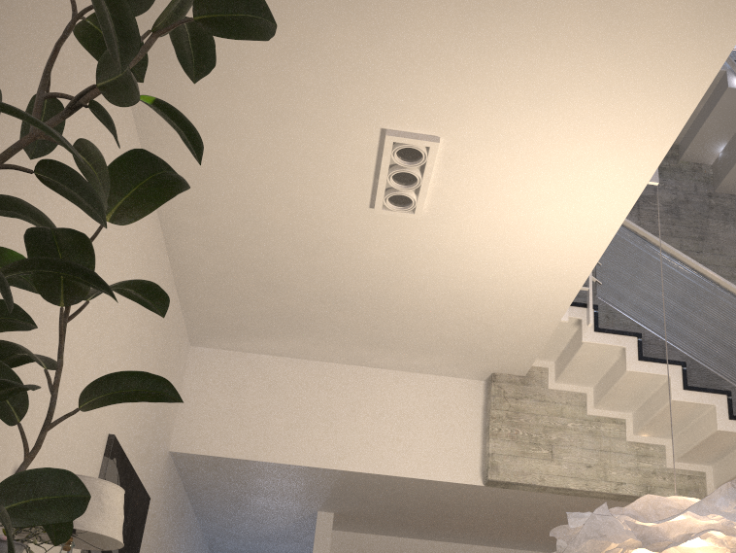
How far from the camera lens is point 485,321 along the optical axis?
5.63 meters

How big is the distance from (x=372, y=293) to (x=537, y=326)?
1119 mm

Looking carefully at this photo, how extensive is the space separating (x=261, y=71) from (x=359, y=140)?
0.58 meters

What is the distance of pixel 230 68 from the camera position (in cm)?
384

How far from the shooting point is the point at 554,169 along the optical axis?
4196 mm

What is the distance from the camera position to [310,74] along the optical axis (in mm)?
3815

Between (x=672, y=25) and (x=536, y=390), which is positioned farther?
(x=536, y=390)

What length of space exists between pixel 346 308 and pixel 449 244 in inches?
42.1

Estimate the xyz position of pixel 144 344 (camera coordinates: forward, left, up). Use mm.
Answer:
(4903, 1263, -387)

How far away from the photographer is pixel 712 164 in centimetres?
745

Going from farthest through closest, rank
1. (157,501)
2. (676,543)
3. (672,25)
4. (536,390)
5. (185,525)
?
1. (185,525)
2. (536,390)
3. (157,501)
4. (672,25)
5. (676,543)

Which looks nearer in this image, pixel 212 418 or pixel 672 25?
pixel 672 25

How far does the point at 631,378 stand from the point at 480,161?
2.29 metres

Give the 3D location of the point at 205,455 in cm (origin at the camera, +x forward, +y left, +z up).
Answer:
(602, 115, -126)

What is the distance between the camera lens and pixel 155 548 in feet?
19.4

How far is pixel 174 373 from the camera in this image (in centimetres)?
590

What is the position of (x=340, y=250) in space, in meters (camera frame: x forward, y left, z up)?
(5.04, 0.16, 0.15)

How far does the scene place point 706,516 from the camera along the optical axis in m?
3.22

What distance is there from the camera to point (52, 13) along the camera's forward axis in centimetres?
304

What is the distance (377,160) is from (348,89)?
0.50 m

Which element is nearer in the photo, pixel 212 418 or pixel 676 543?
pixel 676 543

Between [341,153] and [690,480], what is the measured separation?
366cm

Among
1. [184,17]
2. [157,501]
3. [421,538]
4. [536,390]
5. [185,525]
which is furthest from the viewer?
[421,538]
